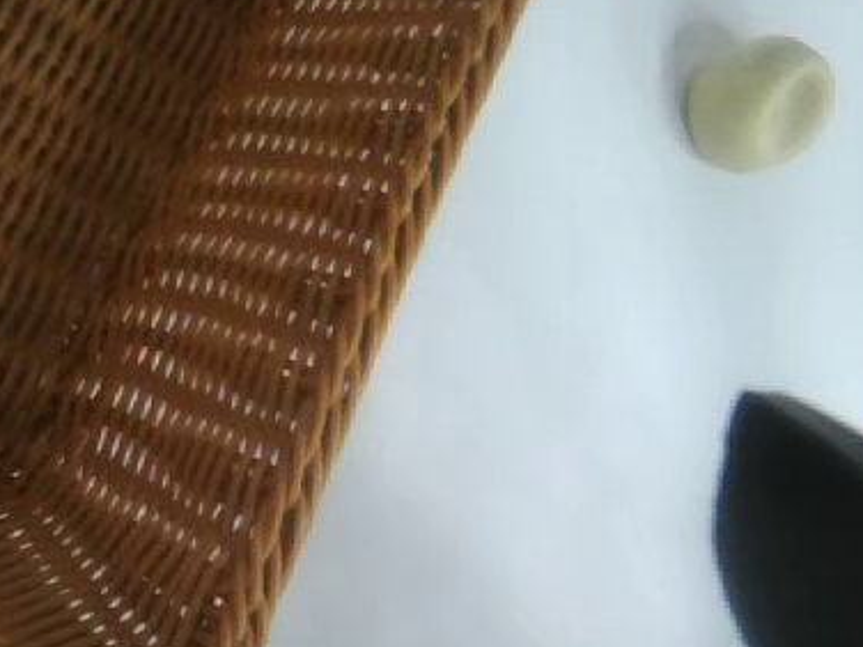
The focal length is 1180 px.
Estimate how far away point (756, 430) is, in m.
0.115
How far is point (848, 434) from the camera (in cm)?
10.9
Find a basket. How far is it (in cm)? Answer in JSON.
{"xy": [102, 173], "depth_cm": 33.1}
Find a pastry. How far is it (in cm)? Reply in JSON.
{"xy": [760, 99], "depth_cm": 47.4}
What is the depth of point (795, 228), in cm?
55.3
